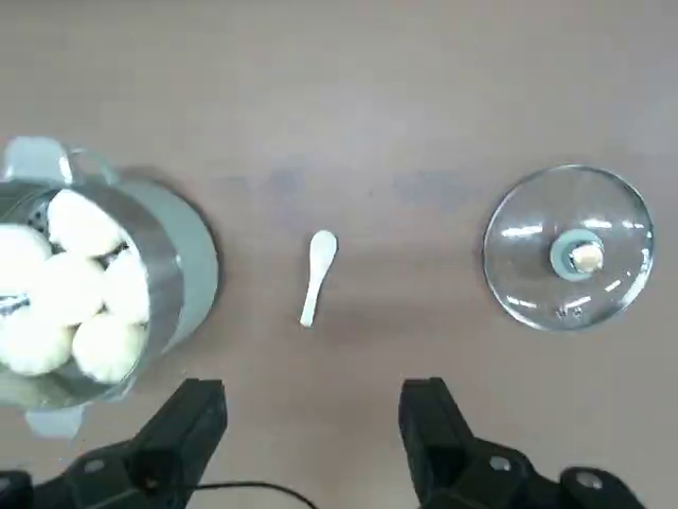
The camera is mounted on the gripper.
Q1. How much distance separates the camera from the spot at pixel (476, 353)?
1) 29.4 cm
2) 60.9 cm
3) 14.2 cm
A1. 2

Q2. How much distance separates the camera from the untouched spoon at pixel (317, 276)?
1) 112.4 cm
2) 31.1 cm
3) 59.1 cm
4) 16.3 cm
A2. 3

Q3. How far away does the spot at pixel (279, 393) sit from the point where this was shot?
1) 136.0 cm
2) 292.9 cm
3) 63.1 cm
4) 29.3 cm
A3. 3

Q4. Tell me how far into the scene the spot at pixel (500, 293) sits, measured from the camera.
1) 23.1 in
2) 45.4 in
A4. 1

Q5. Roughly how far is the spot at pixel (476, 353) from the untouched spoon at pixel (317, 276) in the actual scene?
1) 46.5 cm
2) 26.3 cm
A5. 2

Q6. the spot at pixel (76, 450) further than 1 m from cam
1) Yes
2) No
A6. 2

